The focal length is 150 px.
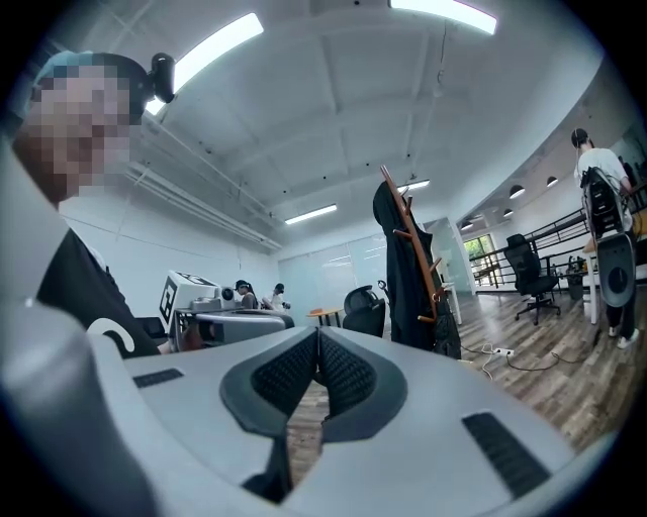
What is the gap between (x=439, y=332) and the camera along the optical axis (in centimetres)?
46.7

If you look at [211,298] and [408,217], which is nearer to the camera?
[211,298]

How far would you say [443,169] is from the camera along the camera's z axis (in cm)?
323.8

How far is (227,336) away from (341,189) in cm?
409.6

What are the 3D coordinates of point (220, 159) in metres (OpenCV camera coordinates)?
(-1.932, -1.825, 2.274)

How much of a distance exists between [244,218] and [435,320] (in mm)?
3961

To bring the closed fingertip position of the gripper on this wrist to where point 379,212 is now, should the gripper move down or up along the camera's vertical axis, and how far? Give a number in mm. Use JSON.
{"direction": "up", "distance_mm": 290}

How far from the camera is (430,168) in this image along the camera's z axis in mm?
3323

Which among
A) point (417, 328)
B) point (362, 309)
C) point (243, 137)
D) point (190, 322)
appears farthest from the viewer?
point (243, 137)

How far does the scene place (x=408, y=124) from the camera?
217.4 cm

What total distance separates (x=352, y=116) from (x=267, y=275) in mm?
4199

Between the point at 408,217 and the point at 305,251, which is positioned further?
the point at 305,251

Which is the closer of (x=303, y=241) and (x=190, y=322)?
(x=190, y=322)

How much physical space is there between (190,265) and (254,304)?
1.372 metres

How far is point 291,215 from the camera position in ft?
14.706

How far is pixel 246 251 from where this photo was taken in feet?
12.115

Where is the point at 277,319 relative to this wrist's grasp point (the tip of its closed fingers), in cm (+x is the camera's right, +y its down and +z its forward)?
(-3.7, 0.8, 2.9)

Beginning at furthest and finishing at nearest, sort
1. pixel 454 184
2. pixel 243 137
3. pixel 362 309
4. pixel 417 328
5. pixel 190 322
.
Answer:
pixel 454 184 > pixel 243 137 > pixel 362 309 > pixel 417 328 > pixel 190 322

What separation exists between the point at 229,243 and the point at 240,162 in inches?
71.42

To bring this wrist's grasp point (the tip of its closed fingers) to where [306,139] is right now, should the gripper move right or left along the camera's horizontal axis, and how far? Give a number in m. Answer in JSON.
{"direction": "left", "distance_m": 0.298}

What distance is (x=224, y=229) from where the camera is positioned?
3.198 m

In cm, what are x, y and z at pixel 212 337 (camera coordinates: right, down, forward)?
(-12.2, 9.1, 13.5)

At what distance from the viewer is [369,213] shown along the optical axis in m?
4.314

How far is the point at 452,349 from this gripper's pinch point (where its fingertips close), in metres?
0.659

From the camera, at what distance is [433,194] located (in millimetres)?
3768

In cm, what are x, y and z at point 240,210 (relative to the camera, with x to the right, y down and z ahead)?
(-199.7, -108.5, 331.9)

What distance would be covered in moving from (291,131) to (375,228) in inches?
123.79
